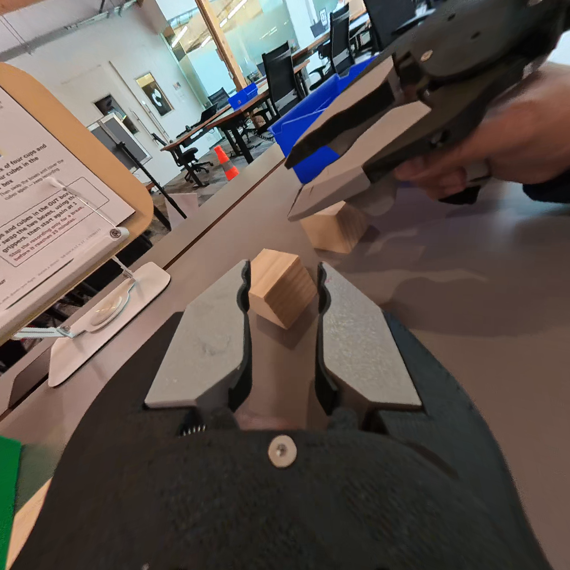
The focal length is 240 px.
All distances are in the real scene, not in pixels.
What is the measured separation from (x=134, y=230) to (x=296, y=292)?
0.856 feet

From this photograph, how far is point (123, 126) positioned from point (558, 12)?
206.4cm

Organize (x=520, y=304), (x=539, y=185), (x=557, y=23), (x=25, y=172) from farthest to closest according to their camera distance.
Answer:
(x=25, y=172), (x=539, y=185), (x=520, y=304), (x=557, y=23)

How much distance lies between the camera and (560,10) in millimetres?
97

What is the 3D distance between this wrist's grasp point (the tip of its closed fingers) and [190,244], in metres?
0.385

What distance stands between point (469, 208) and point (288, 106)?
123.46 inches

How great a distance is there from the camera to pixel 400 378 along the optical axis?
69 millimetres

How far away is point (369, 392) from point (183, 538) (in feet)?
0.160

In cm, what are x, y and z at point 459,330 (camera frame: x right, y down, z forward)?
(11.6, 3.0, 15.9)

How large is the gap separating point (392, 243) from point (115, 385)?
24.1cm

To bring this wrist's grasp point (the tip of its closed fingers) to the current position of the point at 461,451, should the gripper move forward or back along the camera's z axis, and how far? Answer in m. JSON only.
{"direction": "back", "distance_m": 0.099}

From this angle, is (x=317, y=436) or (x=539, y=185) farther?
(x=539, y=185)

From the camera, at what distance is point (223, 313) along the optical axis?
3.61 inches

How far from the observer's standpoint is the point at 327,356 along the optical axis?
0.247 ft

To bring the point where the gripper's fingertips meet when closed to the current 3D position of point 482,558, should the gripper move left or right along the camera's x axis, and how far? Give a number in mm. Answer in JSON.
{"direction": "right", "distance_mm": 31}

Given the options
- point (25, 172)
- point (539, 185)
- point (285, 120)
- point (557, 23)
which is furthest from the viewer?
point (285, 120)

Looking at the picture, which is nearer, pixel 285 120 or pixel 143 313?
pixel 143 313

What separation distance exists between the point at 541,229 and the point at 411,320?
0.396ft

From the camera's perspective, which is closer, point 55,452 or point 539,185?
point 539,185

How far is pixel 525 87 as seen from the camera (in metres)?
0.129

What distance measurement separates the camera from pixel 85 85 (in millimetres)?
4825

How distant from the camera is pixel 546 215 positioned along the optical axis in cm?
18.6

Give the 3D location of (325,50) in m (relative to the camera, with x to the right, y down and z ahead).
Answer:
(0.612, -3.568, 3.640)

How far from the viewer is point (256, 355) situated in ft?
0.723

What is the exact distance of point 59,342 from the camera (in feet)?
1.412

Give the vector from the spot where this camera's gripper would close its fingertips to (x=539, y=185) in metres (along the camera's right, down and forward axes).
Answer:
(0.189, -0.060, 0.025)

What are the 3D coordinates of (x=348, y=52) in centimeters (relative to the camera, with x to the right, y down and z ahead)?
(82.8, -303.9, 312.4)
